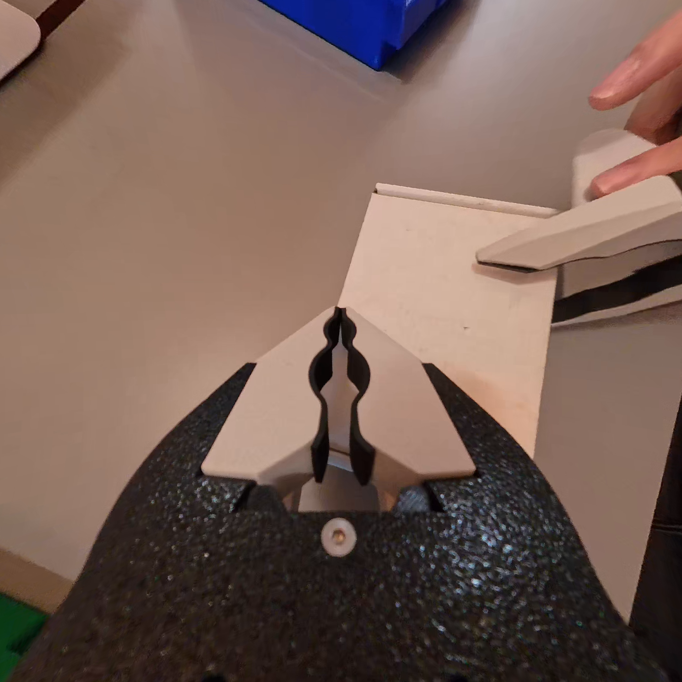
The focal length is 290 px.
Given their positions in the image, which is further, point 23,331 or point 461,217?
point 23,331

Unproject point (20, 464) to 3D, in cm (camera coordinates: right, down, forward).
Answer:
(-19.7, 7.6, 17.6)

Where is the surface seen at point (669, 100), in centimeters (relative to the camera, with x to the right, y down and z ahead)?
(15.0, -11.0, 13.1)

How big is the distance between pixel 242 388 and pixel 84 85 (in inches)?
12.86

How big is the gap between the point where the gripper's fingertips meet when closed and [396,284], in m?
0.034

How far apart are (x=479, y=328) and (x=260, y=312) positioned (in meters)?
0.142

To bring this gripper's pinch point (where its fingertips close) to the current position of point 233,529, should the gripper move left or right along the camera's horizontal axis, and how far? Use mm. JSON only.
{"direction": "left", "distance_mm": 19}

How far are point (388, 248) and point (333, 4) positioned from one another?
0.231 metres

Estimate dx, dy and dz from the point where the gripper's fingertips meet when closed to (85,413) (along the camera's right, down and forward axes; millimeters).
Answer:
(-164, 61, 32)

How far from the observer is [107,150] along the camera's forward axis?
225 millimetres

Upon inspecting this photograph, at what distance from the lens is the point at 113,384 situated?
7.44 inches

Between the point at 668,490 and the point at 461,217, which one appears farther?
the point at 668,490

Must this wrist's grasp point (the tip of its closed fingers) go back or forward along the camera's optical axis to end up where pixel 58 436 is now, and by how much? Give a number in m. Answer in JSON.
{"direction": "forward", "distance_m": 0.028}

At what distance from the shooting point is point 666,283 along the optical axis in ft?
0.489

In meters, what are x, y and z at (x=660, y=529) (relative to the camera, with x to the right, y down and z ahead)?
(0.263, 0.155, 0.236)

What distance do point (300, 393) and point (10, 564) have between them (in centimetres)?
22.6

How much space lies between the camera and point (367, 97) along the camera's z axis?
0.250m

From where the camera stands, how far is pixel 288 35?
0.259m

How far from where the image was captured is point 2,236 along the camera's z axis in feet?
0.675

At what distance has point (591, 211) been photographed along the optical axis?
0.112 m

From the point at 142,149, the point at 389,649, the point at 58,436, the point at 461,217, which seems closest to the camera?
the point at 389,649

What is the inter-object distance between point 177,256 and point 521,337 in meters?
0.228

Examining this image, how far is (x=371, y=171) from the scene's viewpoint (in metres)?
0.234

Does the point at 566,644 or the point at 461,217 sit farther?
the point at 461,217

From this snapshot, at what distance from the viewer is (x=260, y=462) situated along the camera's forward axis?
2.61 inches

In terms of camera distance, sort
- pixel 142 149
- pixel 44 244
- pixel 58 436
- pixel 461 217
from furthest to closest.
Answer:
pixel 142 149, pixel 44 244, pixel 58 436, pixel 461 217

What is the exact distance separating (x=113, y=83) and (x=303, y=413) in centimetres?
33.6
